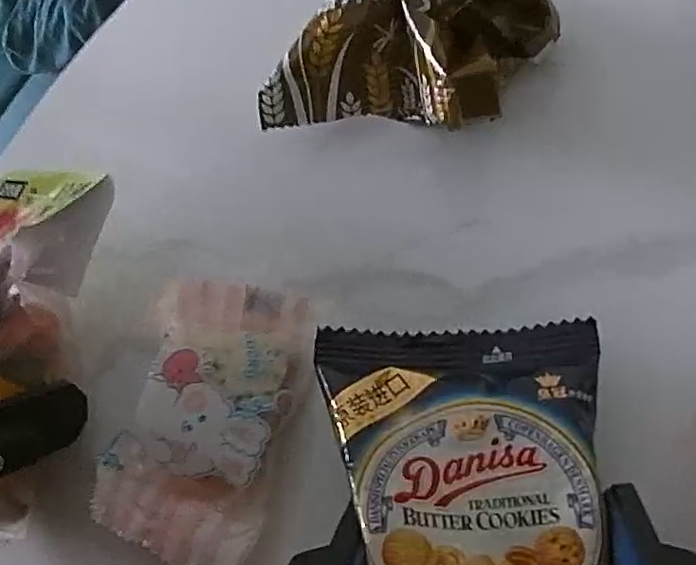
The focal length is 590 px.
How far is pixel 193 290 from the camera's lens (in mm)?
156

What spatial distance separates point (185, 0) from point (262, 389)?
21.9cm

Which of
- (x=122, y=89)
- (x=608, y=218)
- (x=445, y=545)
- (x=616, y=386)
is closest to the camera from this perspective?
(x=445, y=545)

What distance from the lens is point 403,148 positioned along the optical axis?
17.6cm

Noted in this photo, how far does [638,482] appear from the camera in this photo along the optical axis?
0.373 ft

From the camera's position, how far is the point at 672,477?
111mm

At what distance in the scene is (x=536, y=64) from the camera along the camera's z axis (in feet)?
0.588

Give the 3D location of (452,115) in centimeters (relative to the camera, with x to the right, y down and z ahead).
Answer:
(2.5, -4.3, 14.3)

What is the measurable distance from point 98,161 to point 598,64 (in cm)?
19.2

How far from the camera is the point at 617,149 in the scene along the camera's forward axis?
0.156 m

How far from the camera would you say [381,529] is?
0.096 metres

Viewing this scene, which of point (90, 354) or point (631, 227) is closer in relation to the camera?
point (631, 227)

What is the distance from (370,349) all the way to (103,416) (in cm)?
9.8

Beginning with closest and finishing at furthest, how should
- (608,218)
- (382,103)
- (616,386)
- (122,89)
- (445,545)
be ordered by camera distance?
(445,545) → (616,386) → (608,218) → (382,103) → (122,89)

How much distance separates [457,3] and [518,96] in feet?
0.128

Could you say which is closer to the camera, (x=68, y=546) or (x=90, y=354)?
(x=68, y=546)

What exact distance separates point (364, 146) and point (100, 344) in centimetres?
10.5

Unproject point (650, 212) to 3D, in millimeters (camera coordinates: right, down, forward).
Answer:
(81, -21, 143)

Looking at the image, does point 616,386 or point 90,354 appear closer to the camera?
point 616,386

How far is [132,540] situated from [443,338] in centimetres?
9.2

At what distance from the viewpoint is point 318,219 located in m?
0.172

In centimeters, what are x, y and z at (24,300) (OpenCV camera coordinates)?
(-8.8, 0.2, 13.9)

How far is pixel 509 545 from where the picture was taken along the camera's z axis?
9.1 cm
